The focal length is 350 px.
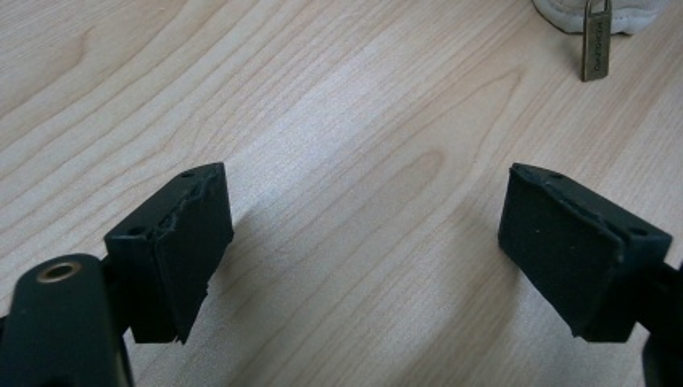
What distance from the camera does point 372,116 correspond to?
0.393 ft

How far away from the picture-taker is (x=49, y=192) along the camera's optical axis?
0.351ft

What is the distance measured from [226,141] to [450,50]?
89mm

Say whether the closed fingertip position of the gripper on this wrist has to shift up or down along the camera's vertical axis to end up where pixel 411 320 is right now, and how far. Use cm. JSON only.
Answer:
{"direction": "down", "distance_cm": 3.2}

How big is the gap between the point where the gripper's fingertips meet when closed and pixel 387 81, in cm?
4.5

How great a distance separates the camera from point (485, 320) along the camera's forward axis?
9.3 centimetres

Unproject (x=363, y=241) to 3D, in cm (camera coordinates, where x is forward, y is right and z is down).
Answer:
(10.2, 0.6, 1.4)

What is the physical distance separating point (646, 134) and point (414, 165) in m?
0.08

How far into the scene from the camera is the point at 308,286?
9.6cm

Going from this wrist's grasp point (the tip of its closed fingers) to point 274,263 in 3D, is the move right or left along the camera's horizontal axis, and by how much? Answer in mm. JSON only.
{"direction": "left", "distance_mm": 29}

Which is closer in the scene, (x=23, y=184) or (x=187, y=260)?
(x=187, y=260)

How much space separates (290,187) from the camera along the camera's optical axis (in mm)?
108

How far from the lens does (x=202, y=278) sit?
3.00 inches

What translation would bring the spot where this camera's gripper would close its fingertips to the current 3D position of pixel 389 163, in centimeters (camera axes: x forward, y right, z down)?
(0.1, 0.5, -1.2)

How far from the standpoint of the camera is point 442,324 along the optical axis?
3.63 inches

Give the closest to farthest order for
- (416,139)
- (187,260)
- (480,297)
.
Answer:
(187,260), (480,297), (416,139)

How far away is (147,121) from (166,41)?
3.8 centimetres

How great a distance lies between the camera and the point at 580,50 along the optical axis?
0.437 ft

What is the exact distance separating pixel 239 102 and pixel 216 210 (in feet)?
0.17

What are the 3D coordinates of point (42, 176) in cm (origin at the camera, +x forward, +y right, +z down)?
(10.9, -9.4, -0.5)

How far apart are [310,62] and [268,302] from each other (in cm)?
8.6

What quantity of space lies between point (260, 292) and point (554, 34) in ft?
0.48

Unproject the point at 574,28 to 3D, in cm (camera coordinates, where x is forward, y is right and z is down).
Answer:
(13.4, 9.0, -6.4)

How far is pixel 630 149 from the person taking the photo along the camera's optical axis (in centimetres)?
11.5

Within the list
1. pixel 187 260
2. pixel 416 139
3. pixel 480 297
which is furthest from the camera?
pixel 416 139

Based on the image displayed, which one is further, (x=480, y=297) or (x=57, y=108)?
(x=57, y=108)
